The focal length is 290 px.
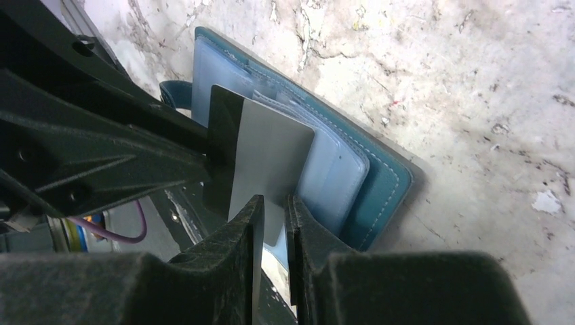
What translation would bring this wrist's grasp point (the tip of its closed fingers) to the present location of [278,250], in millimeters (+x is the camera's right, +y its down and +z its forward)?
(0, 32, 22)

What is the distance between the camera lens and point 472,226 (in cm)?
9.4

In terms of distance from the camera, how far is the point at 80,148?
129mm

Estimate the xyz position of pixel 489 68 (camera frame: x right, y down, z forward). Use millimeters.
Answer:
(56, -27, 81)

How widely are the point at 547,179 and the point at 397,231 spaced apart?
52 mm

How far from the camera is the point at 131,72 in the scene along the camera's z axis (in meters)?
0.316

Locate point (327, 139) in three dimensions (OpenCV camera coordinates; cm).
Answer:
(1.6, -1.1, 12.5)

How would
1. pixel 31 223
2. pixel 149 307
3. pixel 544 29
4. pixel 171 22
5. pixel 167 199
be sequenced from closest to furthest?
pixel 149 307 < pixel 544 29 < pixel 31 223 < pixel 171 22 < pixel 167 199

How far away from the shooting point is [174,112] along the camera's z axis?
15.5 cm

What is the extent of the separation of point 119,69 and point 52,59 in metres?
0.253

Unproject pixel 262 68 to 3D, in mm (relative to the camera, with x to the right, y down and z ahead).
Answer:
(-13, -48, 146)

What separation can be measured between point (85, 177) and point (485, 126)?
168mm

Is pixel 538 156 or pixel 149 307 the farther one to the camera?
pixel 538 156

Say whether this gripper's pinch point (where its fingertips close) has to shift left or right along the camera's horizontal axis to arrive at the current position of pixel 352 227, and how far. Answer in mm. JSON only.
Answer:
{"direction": "right", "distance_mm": 34}

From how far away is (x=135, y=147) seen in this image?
13.1cm

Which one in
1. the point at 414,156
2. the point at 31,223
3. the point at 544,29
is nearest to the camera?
the point at 544,29

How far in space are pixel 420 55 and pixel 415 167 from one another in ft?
0.123

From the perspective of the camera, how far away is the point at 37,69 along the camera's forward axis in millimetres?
135

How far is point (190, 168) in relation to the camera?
5.73 inches

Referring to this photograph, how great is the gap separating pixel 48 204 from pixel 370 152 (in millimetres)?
151

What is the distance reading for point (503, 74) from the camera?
0.079 m

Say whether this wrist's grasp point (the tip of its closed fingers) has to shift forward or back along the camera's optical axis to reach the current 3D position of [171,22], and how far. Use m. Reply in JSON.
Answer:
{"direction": "forward", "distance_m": 0.068}

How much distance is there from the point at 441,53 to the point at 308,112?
57 mm

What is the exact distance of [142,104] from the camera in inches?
5.73

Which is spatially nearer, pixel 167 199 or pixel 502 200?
pixel 502 200

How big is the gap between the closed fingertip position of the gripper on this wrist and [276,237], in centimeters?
2.9
